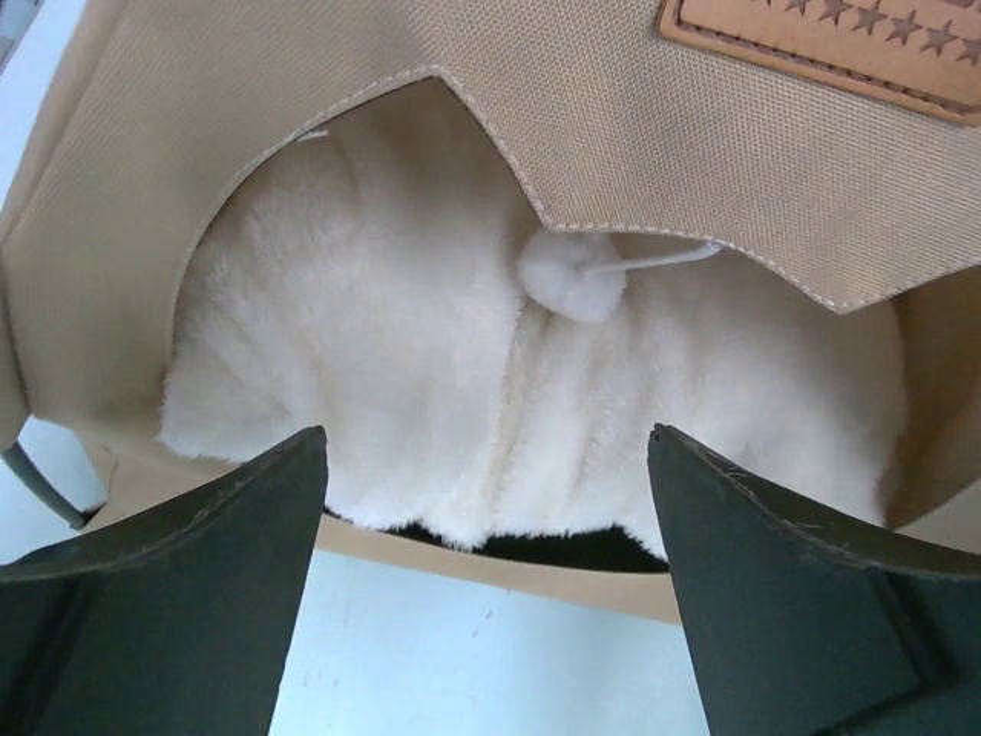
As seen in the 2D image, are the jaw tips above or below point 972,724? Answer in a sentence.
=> In the 2D image, the jaw tips are above point 972,724.
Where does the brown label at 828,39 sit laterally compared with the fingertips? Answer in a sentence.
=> With respect to the gripper tips, the lateral displacement of the brown label at 828,39 is 5.2 centimetres to the right.
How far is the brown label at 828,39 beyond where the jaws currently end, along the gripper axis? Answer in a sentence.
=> The brown label at 828,39 lies ahead of the gripper tips, along the gripper axis, by 1.4 centimetres.
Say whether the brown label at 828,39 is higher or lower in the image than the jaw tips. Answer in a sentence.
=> The brown label at 828,39 is higher in the image.
